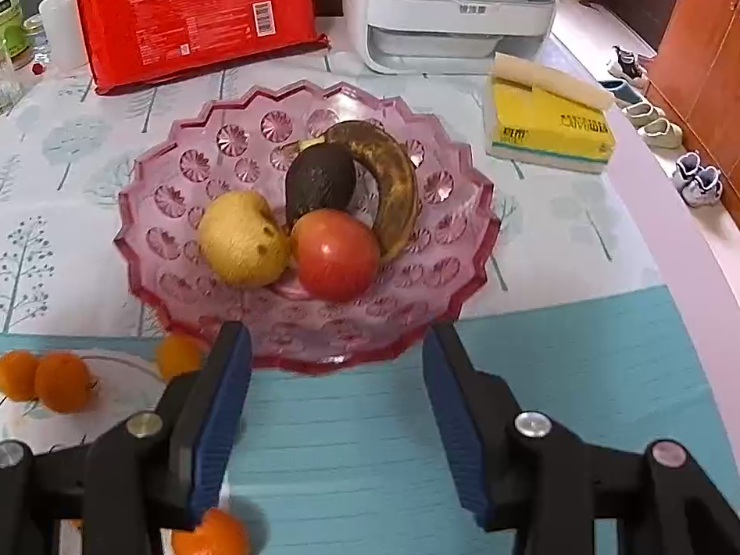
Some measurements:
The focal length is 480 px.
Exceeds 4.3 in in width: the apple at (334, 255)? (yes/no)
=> No.
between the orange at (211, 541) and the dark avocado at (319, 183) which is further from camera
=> It would be the dark avocado.
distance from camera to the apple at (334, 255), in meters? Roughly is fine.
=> 0.32 m from the camera.
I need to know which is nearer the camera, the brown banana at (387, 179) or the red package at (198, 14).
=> Closer: the brown banana
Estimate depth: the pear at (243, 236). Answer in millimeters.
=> The depth is 318 mm.
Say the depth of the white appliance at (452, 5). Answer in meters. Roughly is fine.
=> Close to 0.48 m.
